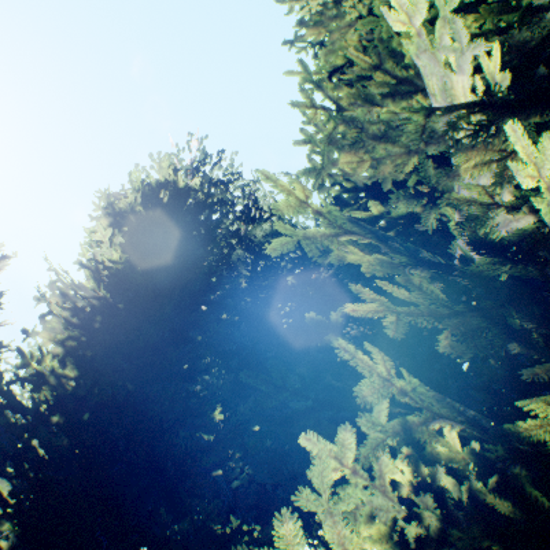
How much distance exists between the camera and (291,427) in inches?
236

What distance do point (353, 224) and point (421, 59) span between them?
1861mm

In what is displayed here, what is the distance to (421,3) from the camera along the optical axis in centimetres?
465

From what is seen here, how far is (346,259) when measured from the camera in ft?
16.5

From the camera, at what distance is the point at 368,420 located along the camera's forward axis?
364 cm

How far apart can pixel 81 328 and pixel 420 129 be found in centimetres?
778

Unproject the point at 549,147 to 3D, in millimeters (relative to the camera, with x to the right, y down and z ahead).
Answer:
(1830, -869, 3237)

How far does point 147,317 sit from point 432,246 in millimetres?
5857

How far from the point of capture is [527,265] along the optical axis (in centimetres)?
357

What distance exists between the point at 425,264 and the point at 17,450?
751 centimetres

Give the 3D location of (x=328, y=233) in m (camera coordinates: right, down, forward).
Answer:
(0.59, -0.48, 5.23)

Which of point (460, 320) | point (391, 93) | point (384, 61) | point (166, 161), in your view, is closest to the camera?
point (460, 320)

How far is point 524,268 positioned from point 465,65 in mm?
1765

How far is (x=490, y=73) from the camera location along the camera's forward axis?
16.8ft

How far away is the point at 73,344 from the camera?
8568 millimetres

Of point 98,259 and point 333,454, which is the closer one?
point 333,454

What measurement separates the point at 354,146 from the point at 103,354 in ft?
20.7

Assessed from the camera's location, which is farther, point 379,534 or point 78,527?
point 78,527

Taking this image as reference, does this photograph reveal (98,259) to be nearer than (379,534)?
No

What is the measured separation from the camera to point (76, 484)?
7.37m

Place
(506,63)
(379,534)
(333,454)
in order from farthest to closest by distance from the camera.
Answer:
(506,63), (333,454), (379,534)

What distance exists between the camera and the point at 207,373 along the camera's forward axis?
35.2ft

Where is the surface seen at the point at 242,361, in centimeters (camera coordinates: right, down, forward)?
(-160, 396, 2020)
